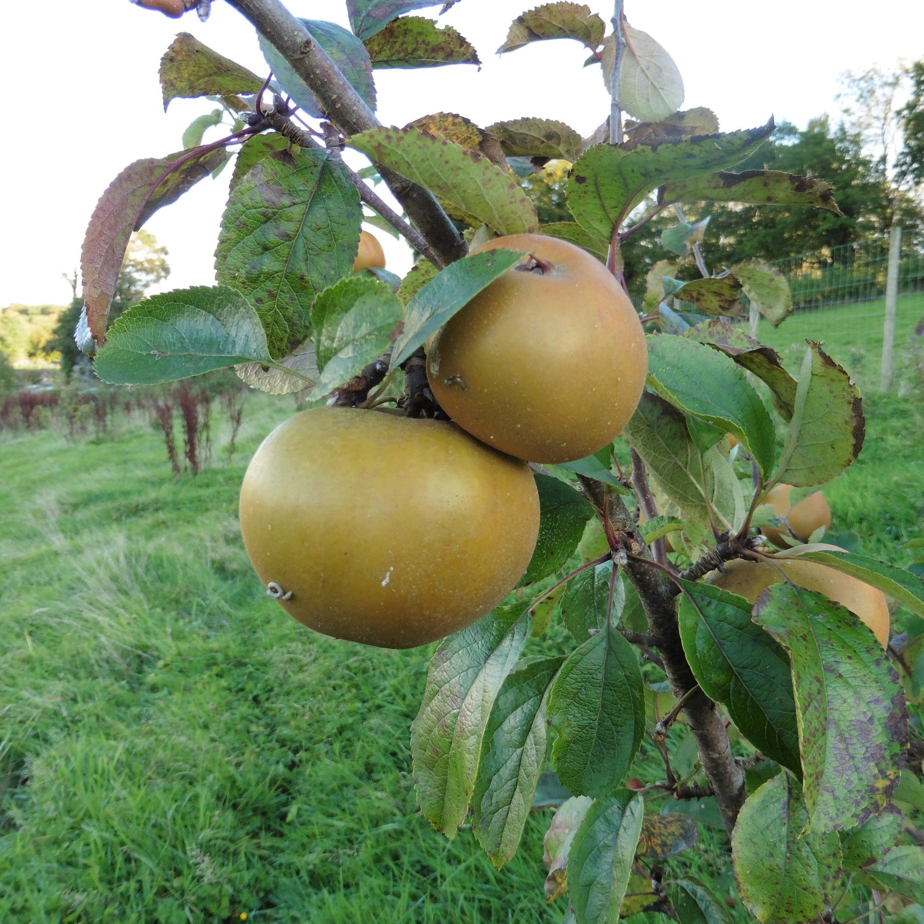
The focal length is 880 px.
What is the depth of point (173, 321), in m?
0.245
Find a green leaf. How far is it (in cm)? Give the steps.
Pixel: (838, 706)
Endpoints: (801, 588), (868, 817)
Span in the image = sqrt((868 - 801)**2 + (817 - 588)**2) = 239 px
Real span ~ 7.4 cm
Distance from the camera = focal length * real span / span in the image = 880 * 7.4 / 239 = 27.2 cm
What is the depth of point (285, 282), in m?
0.275
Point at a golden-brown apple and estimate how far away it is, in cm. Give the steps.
Pixel: (384, 524)
Endpoints: (240, 502), (531, 546)
Span in the image = sqrt((531 - 240)**2 + (546 - 502)**2) = 294 px
Real span ~ 7.8 cm
Distance from the camera = focal length * real span / span in the image = 880 * 7.8 / 294 = 23.3 cm
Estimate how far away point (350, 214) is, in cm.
27.9
